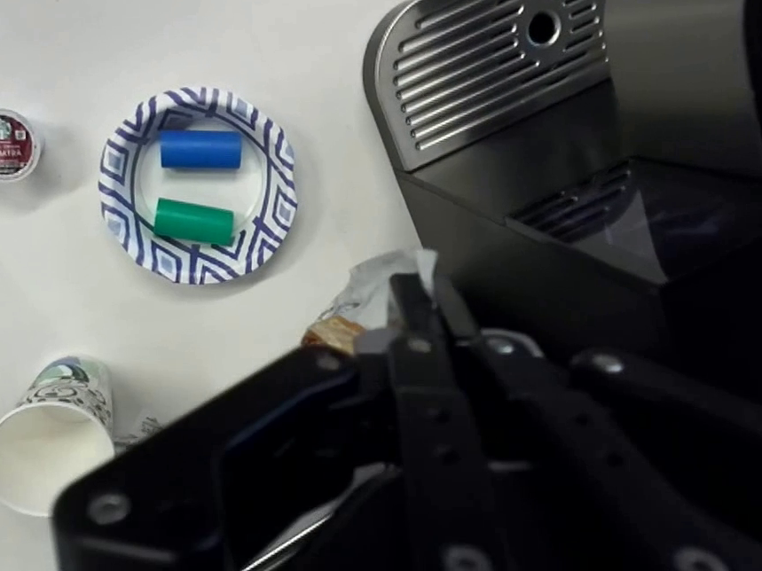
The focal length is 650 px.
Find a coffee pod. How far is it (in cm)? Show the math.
Location: (2, 145)
Opposite edges: (3, 110), (3, 181)
Size in the image = 181 - 110 = 71 px
Physical size ≈ 4.9 cm
Distance from the camera = focal length * physical size / size in the image = 650 * 4.9 / 71 = 44.9 cm
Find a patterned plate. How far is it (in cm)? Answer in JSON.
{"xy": [119, 216], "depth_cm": 49.1}
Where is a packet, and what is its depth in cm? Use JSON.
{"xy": [370, 290], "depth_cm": 17.2}
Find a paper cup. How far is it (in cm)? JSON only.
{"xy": [52, 447], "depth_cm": 51.8}
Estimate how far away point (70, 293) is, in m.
0.533
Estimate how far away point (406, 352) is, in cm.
12.5
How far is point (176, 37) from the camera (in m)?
0.497
